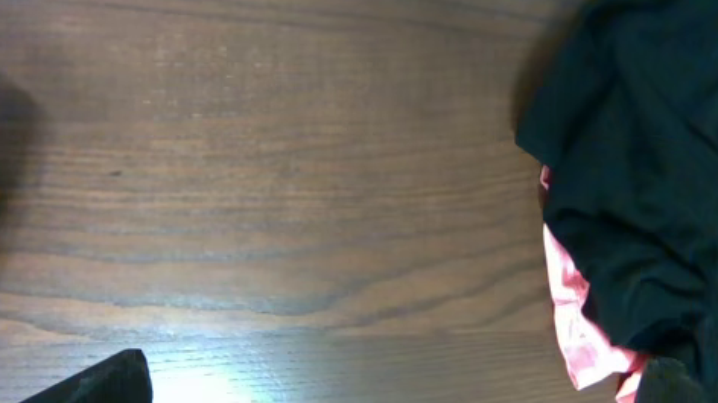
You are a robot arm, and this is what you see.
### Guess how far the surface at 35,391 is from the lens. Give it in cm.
Roughly 30 cm from the viewpoint.

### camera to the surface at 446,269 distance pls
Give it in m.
The surface at 446,269 sits about 0.31 m away.

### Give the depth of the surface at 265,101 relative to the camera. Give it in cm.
31 cm from the camera.

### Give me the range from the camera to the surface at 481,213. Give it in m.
Roughly 0.31 m from the viewpoint.

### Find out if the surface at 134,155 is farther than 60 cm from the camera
no

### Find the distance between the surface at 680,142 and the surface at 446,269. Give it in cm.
It's about 16 cm.

